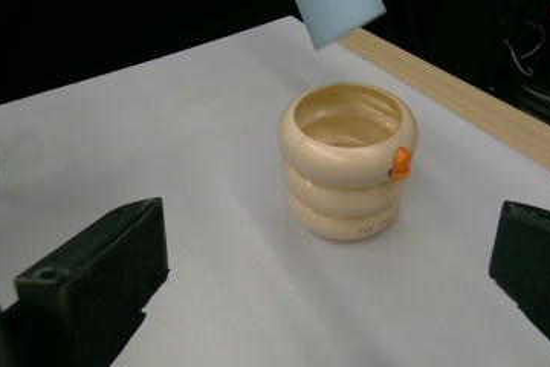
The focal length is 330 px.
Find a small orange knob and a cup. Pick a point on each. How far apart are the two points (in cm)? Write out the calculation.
Small orange knob: at (401, 162), depth ≈ 21.8 cm
Cup: at (350, 156), depth ≈ 21.6 cm
Gap across the image ≈ 3.4 cm
Depth gap = 21.8 - 21.6 = 0.2 cm
Straight-line distance = sqrt(gap across the image^2 + depth gap^2) = sqrt(3.4^2 + 0.2^2) = 3.4 cm
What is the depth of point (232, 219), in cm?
30.6
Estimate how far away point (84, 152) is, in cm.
38.6
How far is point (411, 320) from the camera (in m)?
0.235
